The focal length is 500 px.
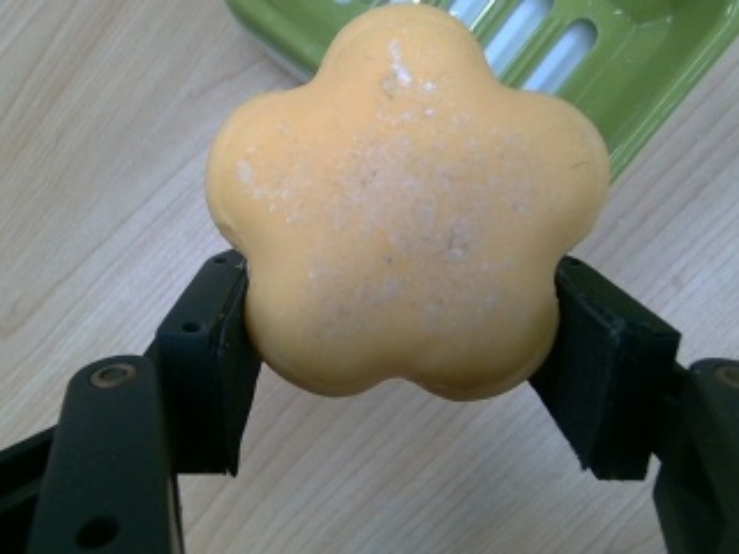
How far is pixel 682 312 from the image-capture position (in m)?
0.178

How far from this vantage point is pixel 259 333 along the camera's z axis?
0.261 feet

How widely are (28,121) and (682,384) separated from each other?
0.212 metres

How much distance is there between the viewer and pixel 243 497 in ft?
0.623

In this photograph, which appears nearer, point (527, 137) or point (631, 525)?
point (527, 137)

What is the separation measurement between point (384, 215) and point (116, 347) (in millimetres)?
152

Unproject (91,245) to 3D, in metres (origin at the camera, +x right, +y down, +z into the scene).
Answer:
(-0.103, -0.012, 0.180)

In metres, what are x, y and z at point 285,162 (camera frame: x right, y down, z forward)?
(-0.013, -0.017, 0.074)

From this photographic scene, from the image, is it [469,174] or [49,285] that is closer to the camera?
[469,174]

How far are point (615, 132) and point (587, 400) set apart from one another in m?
0.091

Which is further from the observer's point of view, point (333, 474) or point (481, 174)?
point (333, 474)

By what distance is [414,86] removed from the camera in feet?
0.241

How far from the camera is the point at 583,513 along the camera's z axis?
0.615 ft

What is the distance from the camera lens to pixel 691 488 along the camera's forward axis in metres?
0.069

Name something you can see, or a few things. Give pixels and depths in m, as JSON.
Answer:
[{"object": "orange flower-shaped soap", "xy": [405, 197], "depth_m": 0.073}]

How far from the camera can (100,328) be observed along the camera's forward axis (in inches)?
7.21

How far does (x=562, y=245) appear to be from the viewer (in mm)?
78

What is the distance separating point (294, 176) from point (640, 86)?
0.116 metres
